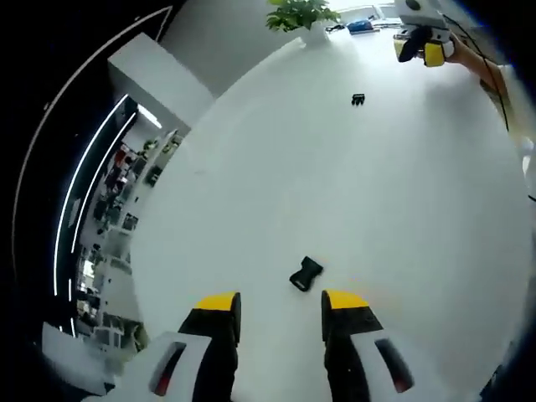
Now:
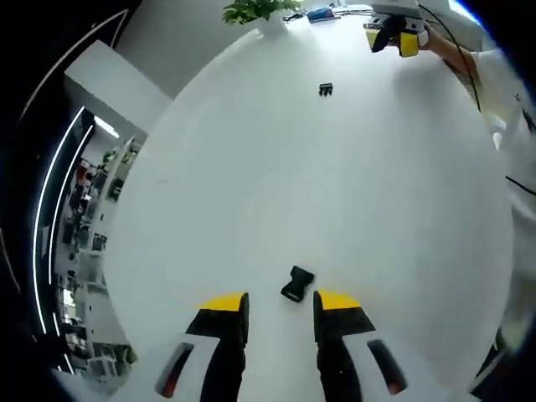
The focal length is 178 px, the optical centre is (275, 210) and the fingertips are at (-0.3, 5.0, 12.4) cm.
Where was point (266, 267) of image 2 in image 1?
[280, 255]
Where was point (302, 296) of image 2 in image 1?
[309, 286]
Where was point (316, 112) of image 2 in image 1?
[349, 120]
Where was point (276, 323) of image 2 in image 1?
[280, 310]
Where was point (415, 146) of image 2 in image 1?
[441, 158]
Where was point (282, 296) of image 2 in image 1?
[290, 284]
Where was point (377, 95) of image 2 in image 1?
[407, 107]
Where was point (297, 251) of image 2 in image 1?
[311, 244]
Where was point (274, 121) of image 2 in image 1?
[308, 126]
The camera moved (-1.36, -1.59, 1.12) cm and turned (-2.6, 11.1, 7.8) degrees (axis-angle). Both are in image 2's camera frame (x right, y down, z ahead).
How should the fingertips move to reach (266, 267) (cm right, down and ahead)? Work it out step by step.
In image 1: (280, 255)
Lens distortion: too large to triangulate
Depth by eye ≈ 16.8 cm
Right of the camera ≈ -0.9 cm
Down from the camera ≈ 5.6 cm
Offset = (right, down, depth) - fingertips = (-0.9, 5.6, 16.8) - (-0.3, 5.0, 12.4) = (-0.6, 0.6, 4.4) cm
Would closing now pinch that exact spot? no
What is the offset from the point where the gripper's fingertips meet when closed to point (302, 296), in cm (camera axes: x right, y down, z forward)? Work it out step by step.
In image 1: (309, 286)
Lens distortion: too large to triangulate
Depth by eye ≈ 14.2 cm
Right of the camera ≈ 2.4 cm
Down from the camera ≈ 7.6 cm
Offset = (right, down, depth) - fingertips = (2.4, 7.6, 14.2) - (-0.3, 5.0, 12.4) = (2.7, 2.6, 1.8) cm
Would closing now pinch that exact spot? no
